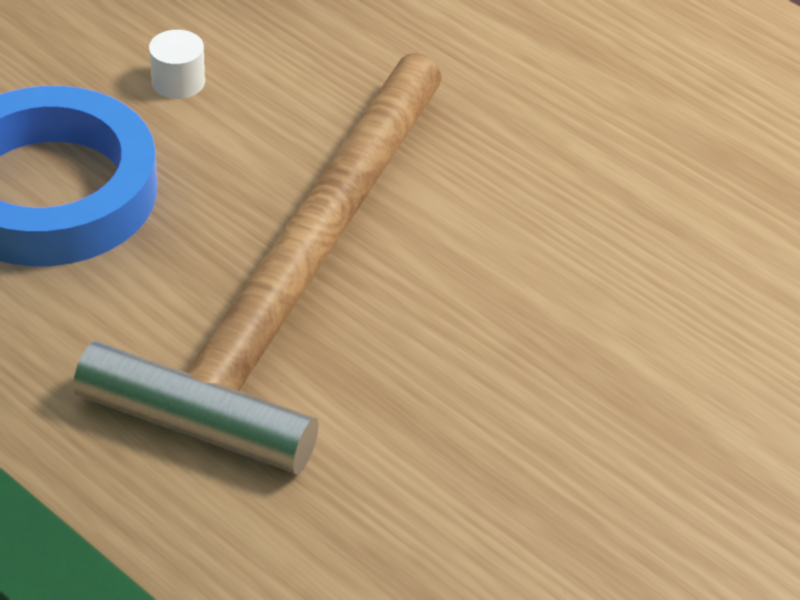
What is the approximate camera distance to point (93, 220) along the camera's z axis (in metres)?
0.992

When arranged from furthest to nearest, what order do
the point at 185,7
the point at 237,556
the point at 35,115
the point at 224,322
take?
the point at 185,7 → the point at 35,115 → the point at 224,322 → the point at 237,556

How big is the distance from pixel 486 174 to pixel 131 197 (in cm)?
18.6

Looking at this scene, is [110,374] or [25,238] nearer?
[110,374]

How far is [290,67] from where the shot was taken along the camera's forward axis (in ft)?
3.663

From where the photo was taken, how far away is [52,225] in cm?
98.8

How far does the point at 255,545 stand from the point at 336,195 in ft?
0.662

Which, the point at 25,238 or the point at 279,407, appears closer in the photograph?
the point at 279,407

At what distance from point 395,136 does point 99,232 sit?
161 mm

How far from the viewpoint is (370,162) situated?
103.2cm

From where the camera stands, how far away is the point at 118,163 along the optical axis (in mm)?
1051

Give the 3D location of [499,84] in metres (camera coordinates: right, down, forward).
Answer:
(0.054, -0.117, 1.113)

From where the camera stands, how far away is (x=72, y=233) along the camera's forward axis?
3.251 feet

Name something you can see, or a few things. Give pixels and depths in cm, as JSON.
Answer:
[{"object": "hammer", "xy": [265, 303], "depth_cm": 95.6}]

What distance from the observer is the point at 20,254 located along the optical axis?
997mm

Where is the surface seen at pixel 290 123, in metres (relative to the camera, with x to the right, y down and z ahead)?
(-0.058, -0.093, 1.084)

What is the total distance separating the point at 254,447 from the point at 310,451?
1.13 inches

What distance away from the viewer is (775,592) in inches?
34.64
